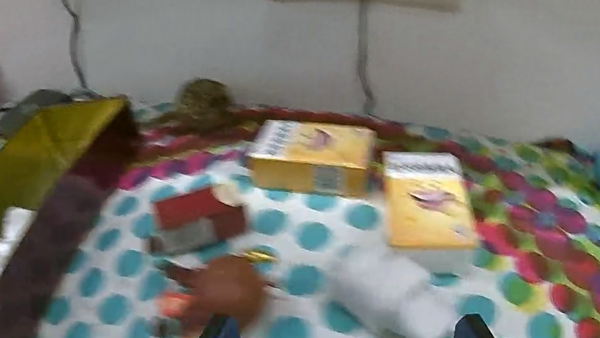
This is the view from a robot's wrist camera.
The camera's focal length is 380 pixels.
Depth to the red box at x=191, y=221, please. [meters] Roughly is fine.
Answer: 0.22 meters
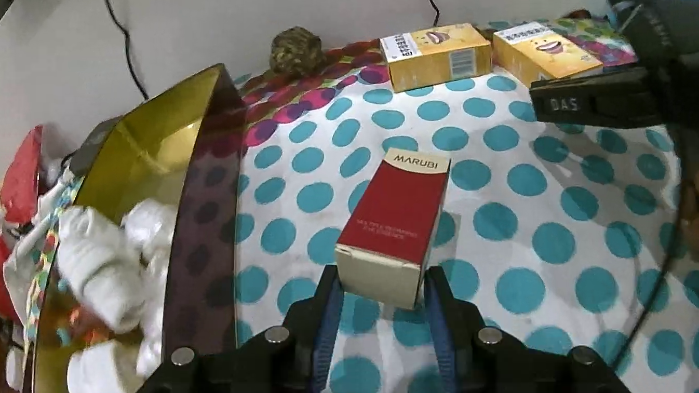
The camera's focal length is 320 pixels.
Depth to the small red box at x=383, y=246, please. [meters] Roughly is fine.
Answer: 0.10 meters
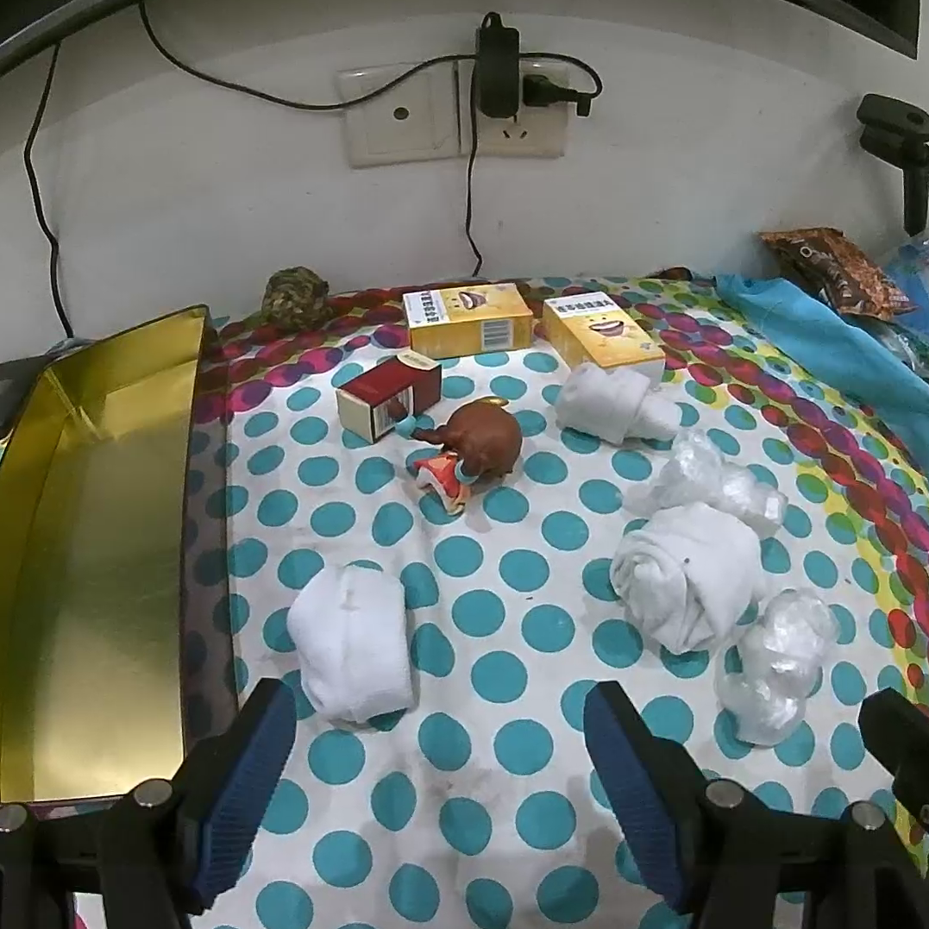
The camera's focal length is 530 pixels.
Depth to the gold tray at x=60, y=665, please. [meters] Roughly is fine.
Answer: 0.23 meters
